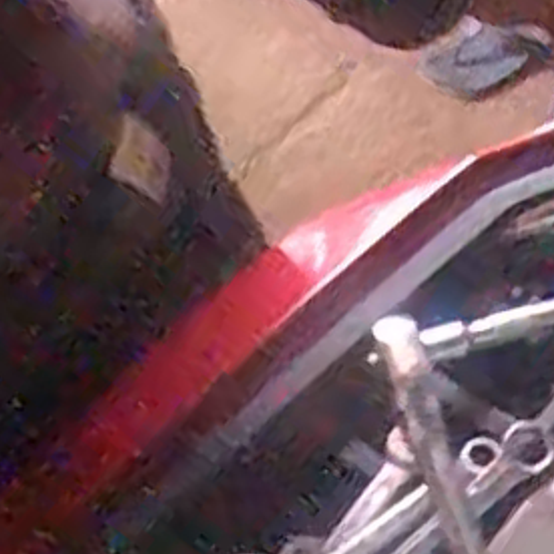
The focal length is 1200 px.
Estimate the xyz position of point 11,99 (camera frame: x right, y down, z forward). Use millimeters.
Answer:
(-113, -76, 545)

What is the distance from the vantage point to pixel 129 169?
0.556 m

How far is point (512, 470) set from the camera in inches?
18.45

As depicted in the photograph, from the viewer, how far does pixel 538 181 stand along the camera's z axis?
53.4 cm

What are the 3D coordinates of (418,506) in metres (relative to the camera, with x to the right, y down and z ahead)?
(0.057, 0.093, 0.478)

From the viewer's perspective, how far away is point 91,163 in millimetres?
553

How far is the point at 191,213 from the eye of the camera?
0.559m

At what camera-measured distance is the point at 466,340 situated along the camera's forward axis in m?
0.489

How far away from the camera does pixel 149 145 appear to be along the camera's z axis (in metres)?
0.557

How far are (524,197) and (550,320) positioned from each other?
0.065m

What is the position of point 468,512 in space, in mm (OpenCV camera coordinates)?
(74, 91, 454)

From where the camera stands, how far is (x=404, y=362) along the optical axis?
47.4cm

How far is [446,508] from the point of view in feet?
1.495
